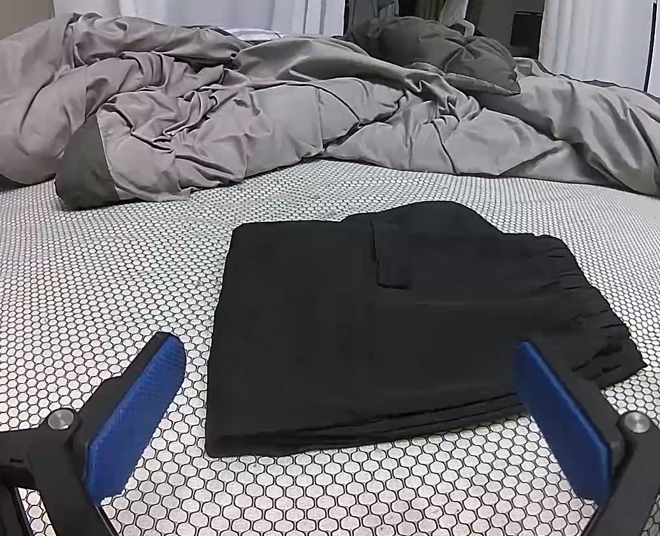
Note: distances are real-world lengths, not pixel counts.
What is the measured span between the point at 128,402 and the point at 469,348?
0.217m

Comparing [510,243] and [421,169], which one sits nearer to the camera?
[510,243]

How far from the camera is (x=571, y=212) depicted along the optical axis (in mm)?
523

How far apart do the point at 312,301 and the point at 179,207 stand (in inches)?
11.48

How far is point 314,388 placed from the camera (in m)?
0.221

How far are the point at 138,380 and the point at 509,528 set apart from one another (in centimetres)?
18.7

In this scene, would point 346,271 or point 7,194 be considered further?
point 7,194

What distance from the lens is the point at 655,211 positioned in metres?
0.536

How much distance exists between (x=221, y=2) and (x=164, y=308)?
1.708m

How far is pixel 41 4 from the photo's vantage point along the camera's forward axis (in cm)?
105.5

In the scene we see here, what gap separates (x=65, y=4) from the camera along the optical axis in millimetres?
1204

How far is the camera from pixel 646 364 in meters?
0.238

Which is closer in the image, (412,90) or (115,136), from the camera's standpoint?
(115,136)

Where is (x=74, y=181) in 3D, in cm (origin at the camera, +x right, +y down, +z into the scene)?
(-37.0, -11.3, 46.9)

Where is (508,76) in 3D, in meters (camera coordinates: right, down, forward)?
(0.395, -0.415, 0.727)

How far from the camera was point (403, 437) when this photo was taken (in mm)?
208

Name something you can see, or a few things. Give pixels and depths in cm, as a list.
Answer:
- black pants (398, 326): 26.1 cm
- honeycomb-patterned sheet (39, 293): 29.7 cm
- crumpled grey duvet (294, 121): 64.2 cm

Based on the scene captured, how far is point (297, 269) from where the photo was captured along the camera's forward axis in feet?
1.046
